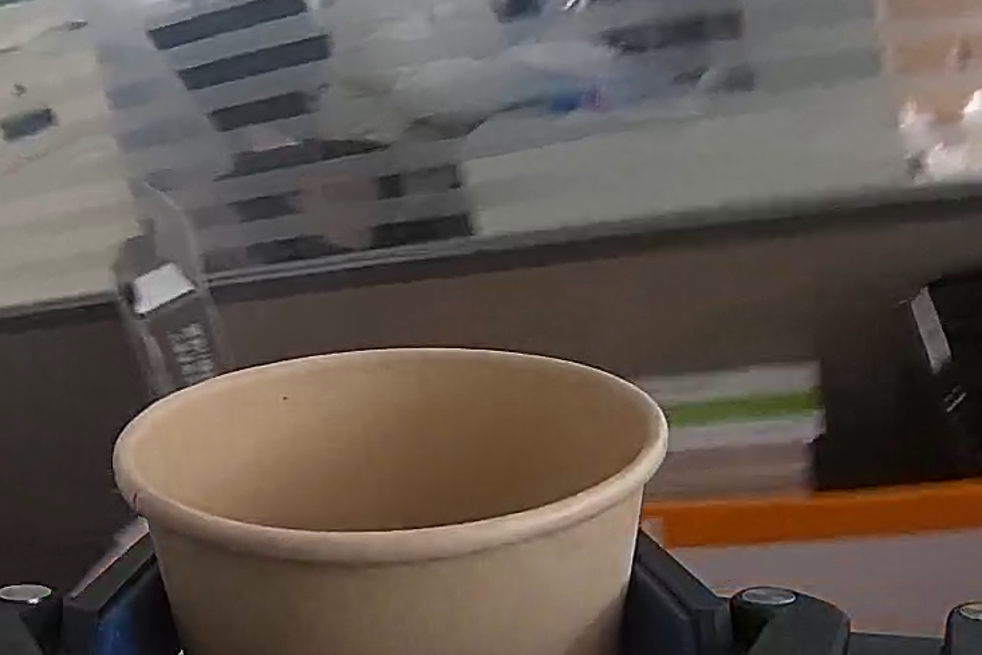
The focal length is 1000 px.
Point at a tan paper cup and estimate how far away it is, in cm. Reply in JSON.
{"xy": [395, 575], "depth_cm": 8.7}
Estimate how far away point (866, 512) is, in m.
0.21
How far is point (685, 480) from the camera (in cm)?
32.9
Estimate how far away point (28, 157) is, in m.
0.44
